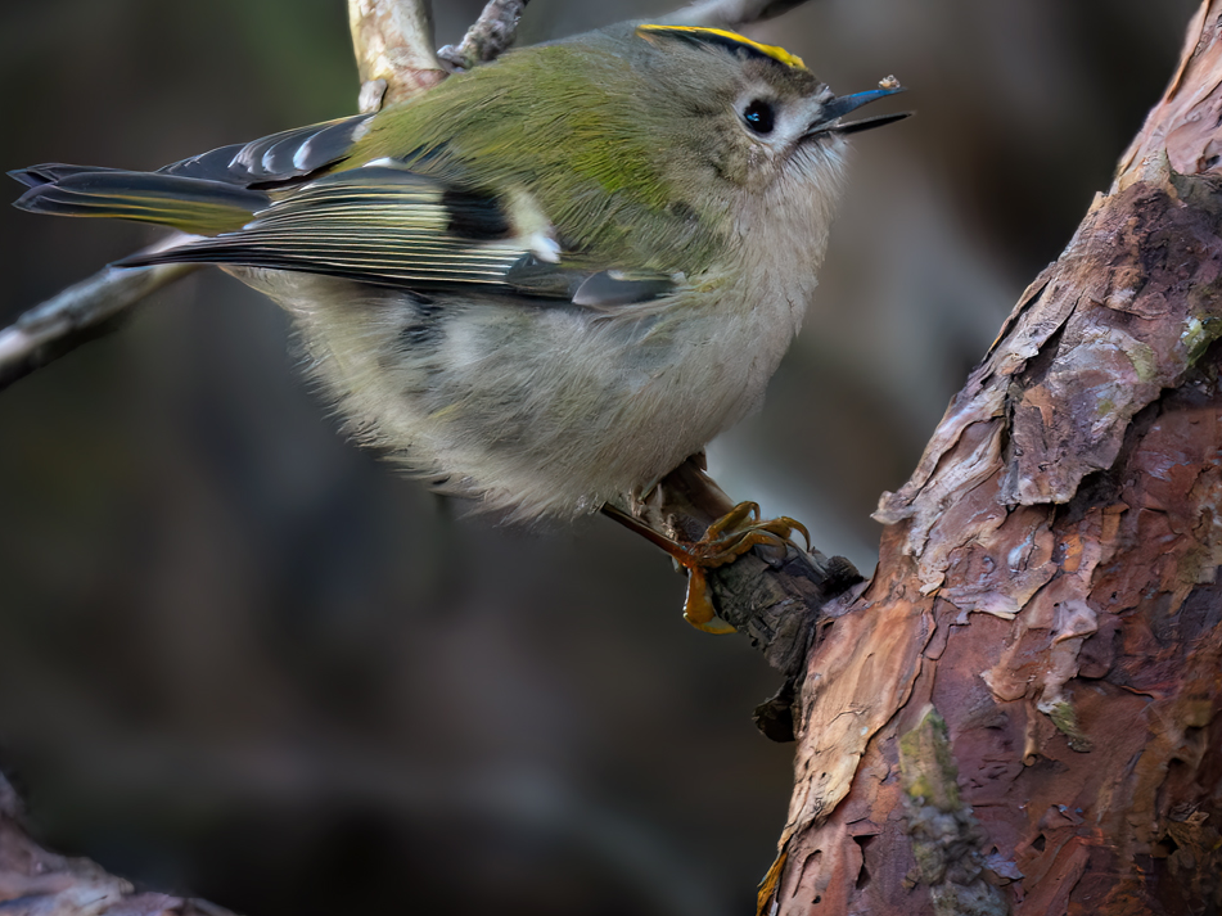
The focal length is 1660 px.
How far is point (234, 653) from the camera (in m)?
0.228
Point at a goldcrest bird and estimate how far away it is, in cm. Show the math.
Pixel: (531, 255)
Endpoints: (25, 204), (824, 235)
Size in pixels = sqrt((824 - 25)**2 + (235 - 204)**2) = 800 px
True size ~ 7.5 cm
Distance from the camera = focal length * true size / size in pixels = 1660 * 7.5 / 800 = 15.6 cm
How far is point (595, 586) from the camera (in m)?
0.229
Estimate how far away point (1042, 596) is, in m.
0.109
